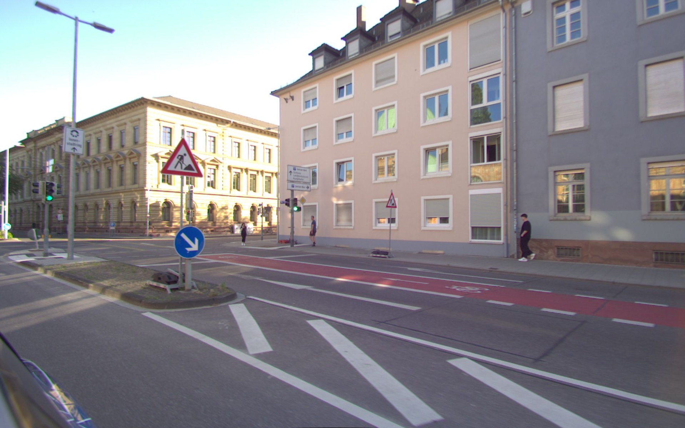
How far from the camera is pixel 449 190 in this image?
17599 millimetres

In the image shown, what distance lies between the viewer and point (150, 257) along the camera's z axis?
15.6m

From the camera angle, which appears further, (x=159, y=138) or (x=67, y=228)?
(x=67, y=228)

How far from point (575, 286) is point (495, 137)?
1032 cm

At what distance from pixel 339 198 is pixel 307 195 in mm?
2970

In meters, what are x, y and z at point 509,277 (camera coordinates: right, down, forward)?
(5.05, 1.86, 10.46)

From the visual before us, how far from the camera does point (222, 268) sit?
11.5 metres

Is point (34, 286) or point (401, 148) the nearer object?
point (34, 286)

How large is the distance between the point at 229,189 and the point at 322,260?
41.4 metres

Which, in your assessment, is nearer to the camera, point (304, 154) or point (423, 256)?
point (423, 256)

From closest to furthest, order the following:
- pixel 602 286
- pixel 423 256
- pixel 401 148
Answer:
pixel 602 286 → pixel 423 256 → pixel 401 148

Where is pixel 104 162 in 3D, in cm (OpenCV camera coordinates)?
(-3205, -668, 4899)

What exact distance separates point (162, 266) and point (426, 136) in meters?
13.6

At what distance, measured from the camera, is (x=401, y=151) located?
19.6 metres

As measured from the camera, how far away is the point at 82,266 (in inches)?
413

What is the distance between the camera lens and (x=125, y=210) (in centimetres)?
4597

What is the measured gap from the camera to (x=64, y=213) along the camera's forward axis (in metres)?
54.9

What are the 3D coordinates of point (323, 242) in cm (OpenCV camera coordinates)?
(-91, 193, 2359)

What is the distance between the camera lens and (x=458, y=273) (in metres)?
11.2

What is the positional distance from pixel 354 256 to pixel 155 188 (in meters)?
36.0

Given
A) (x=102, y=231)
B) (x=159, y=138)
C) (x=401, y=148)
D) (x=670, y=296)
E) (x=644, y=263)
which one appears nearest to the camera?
(x=670, y=296)

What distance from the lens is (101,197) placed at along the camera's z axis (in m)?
49.8

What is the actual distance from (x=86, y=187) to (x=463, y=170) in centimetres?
5671
